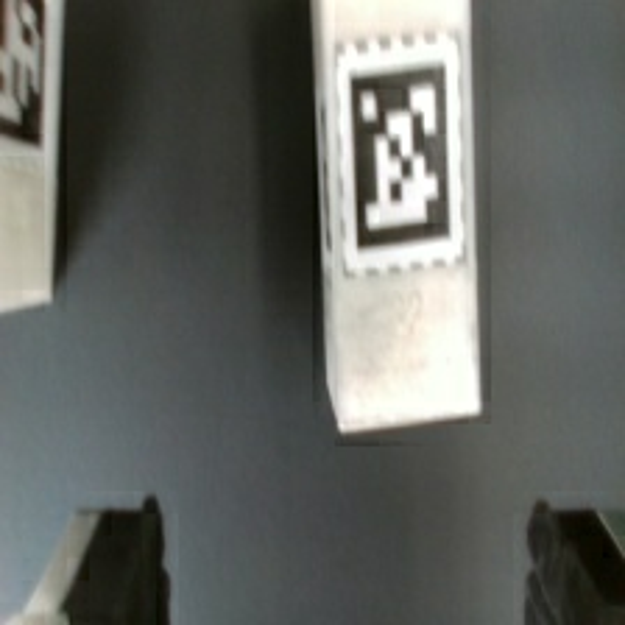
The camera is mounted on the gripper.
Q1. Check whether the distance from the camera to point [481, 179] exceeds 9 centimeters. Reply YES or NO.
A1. YES.

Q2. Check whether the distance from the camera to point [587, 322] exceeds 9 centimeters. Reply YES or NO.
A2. YES.

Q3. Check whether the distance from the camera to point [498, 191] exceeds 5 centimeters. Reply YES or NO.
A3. YES.

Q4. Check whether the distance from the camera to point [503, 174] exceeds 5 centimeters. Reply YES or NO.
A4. YES.

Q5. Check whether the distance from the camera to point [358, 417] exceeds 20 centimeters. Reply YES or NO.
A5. NO.

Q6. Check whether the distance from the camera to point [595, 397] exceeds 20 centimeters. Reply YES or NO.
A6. NO.

